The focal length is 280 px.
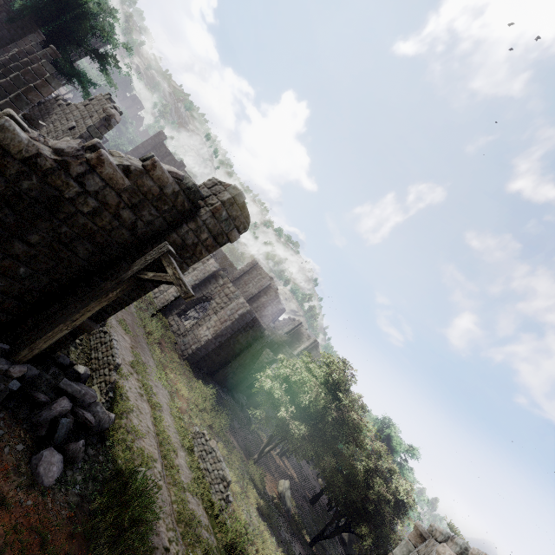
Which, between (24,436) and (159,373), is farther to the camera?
(159,373)

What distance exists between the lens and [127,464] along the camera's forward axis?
792 centimetres

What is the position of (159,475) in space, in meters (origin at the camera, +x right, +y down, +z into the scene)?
(-3.74, 6.26, 8.77)

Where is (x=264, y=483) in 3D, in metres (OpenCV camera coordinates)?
(-0.78, 12.84, 17.30)

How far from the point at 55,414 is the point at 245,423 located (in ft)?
68.2

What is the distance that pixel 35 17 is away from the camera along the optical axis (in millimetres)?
22156

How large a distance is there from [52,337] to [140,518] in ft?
16.3

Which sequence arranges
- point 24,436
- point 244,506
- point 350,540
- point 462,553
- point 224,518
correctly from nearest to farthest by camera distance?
point 462,553 → point 24,436 → point 224,518 → point 244,506 → point 350,540

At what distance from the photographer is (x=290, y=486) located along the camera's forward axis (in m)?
26.4

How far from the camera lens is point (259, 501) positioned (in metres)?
15.2

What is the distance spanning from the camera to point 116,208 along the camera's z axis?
20.9 feet

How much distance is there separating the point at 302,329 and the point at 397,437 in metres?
22.9

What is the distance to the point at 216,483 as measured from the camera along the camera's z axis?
11.1m

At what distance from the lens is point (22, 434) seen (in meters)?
5.92

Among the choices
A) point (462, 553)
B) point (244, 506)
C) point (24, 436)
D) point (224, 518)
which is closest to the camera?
point (462, 553)

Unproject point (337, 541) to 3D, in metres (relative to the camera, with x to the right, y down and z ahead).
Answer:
(6.98, 30.57, 32.12)

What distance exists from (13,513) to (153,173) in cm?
685

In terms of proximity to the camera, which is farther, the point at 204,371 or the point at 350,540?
the point at 350,540

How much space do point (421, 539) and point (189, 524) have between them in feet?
22.6

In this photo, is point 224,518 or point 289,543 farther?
point 289,543

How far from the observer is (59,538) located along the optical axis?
17.0ft

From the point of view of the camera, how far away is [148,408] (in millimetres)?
10922

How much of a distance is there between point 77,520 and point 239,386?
22.5 m
